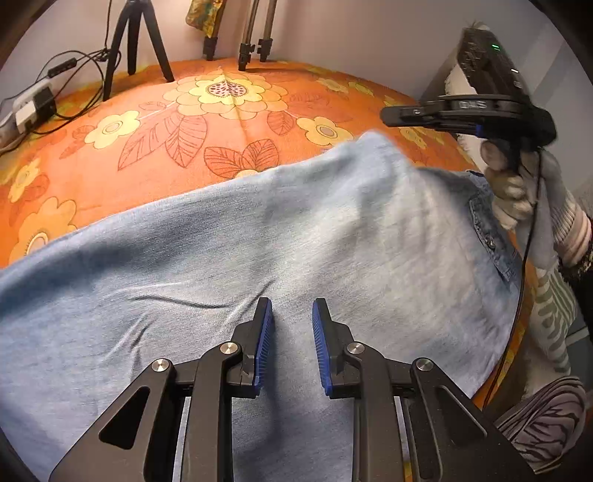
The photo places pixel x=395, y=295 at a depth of 5.7 inches.
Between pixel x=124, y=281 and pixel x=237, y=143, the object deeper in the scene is pixel x=237, y=143.
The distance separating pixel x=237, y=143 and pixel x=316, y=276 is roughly 5.6 inches.
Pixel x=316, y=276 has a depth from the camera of 5.4 inches.
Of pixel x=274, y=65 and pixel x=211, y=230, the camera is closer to pixel x=211, y=230.
